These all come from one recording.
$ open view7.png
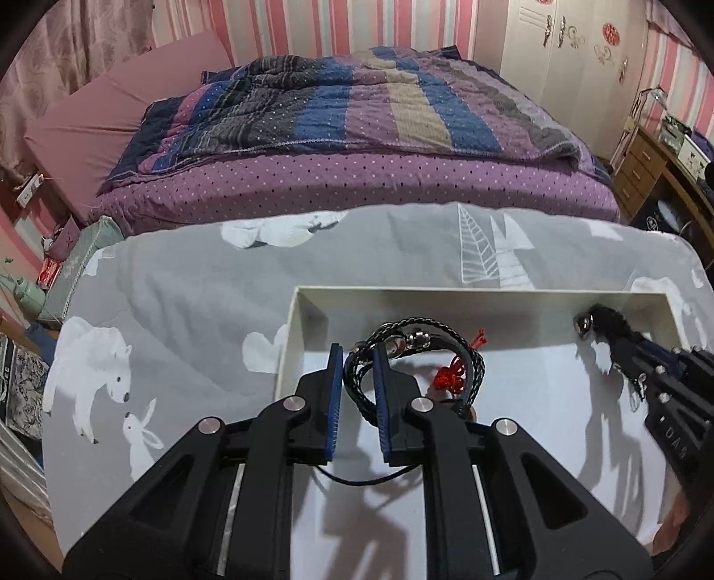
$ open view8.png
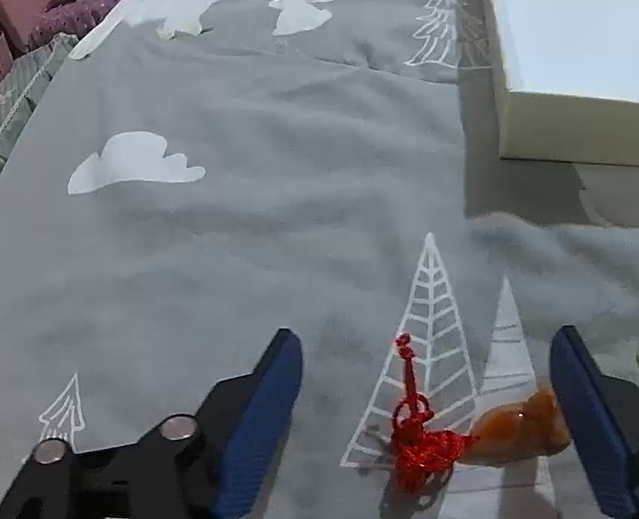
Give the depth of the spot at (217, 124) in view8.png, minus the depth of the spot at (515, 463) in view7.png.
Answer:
16.2cm
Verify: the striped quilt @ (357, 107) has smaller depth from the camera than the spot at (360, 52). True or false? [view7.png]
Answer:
true
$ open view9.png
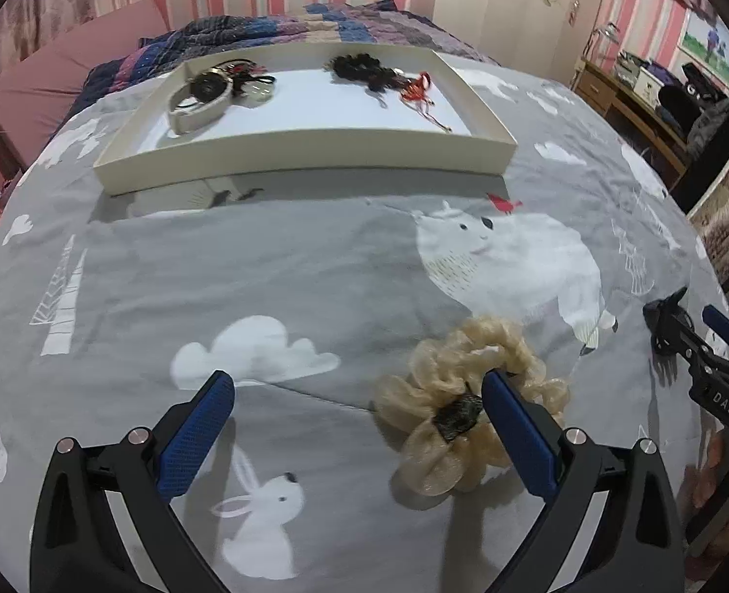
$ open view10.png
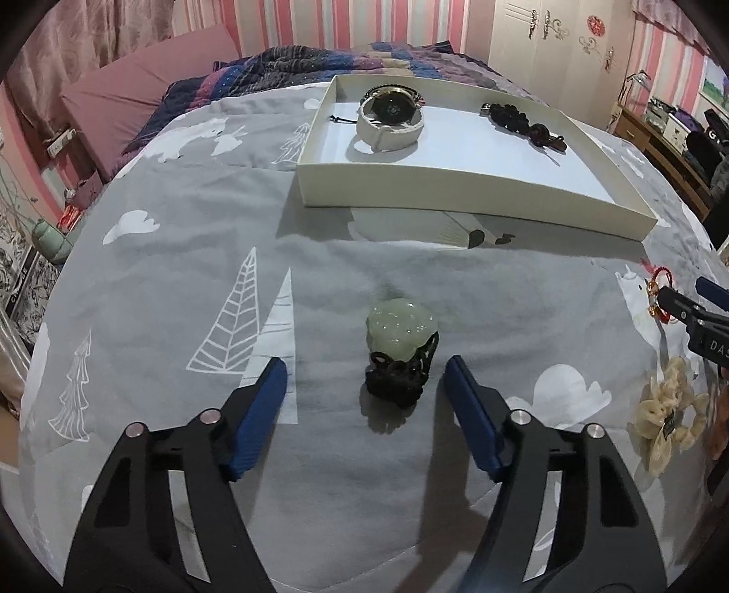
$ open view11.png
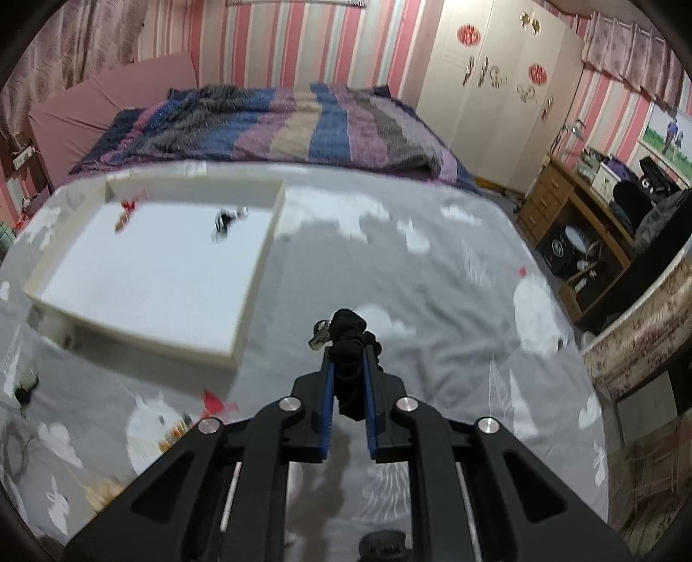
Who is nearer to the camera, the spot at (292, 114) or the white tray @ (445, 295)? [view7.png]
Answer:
the white tray @ (445, 295)
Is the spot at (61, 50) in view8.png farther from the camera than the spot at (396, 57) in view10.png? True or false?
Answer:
false
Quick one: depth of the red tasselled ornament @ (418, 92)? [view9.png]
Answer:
roughly 26.3cm
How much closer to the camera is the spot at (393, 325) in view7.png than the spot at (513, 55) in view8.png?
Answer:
6.0cm
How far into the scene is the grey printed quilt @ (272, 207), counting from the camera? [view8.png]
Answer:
roughly 17.6cm
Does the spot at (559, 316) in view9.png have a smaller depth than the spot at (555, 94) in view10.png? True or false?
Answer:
true
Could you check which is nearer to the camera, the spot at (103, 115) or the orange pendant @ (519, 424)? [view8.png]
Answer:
the orange pendant @ (519, 424)
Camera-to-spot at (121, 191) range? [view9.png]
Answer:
roughly 17.3cm
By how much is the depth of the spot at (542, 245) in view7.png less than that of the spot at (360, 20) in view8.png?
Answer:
4.0cm
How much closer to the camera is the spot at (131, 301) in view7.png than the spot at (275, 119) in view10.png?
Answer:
9.4cm
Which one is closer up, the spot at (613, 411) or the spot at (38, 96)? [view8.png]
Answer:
the spot at (613, 411)
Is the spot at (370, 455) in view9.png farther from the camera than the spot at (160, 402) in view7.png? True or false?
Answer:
false
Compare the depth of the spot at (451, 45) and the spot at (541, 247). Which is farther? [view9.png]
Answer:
the spot at (451, 45)
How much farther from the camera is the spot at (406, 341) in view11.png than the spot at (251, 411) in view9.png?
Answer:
12.4cm
